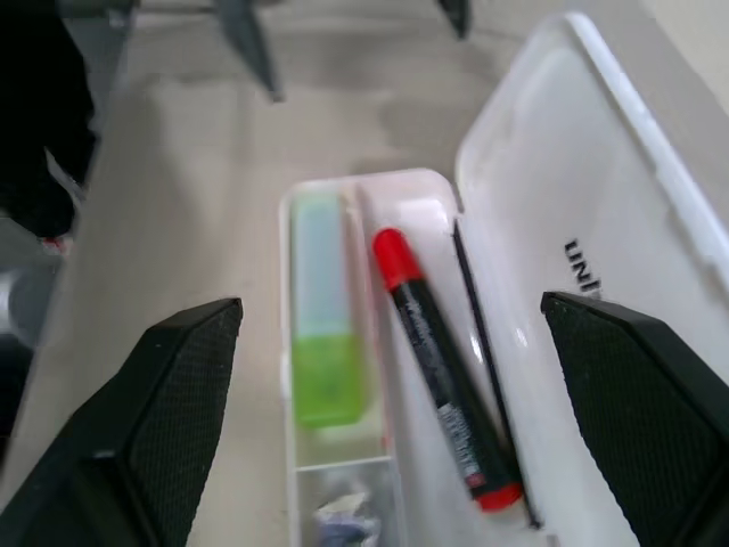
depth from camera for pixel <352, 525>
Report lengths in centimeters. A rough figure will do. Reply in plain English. Roughly 16 cm.
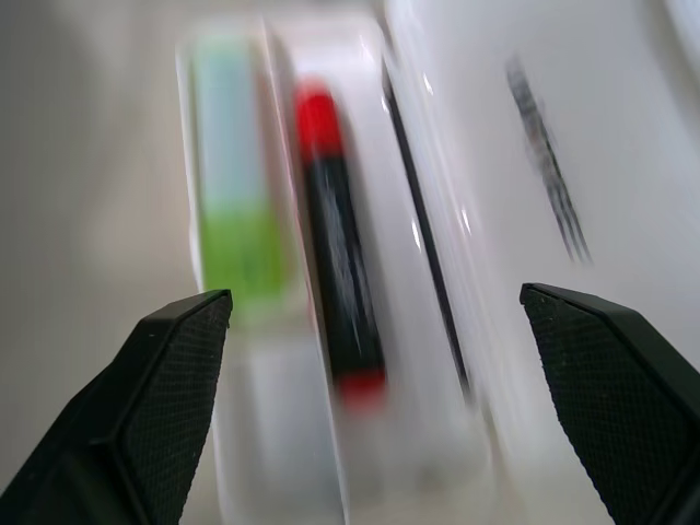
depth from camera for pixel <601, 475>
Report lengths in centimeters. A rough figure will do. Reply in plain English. Roughly 7 cm.
